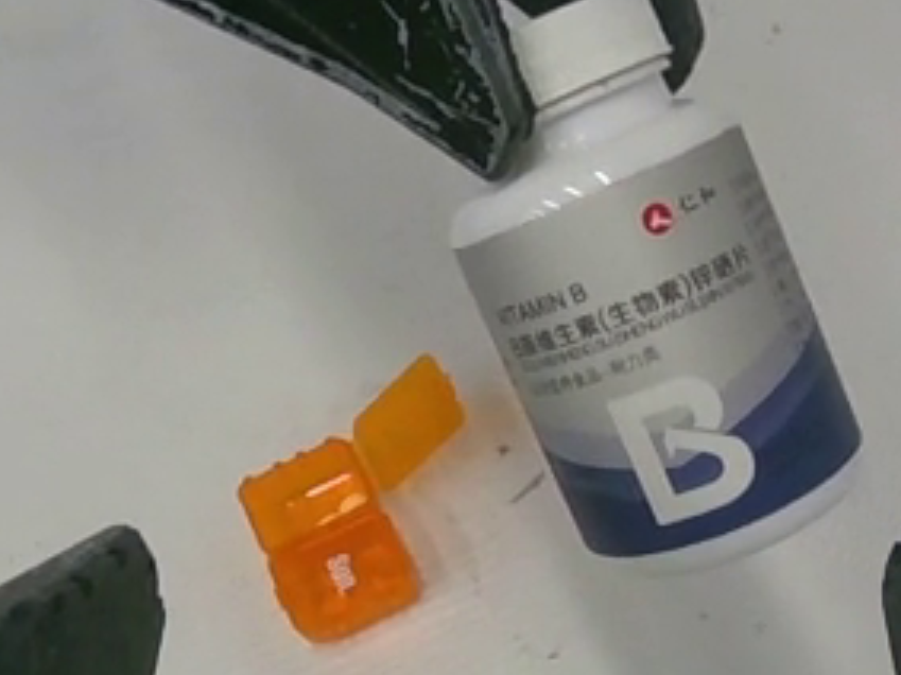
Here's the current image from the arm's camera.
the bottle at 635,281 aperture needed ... 4.7 cm
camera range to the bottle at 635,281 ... 18.1 cm
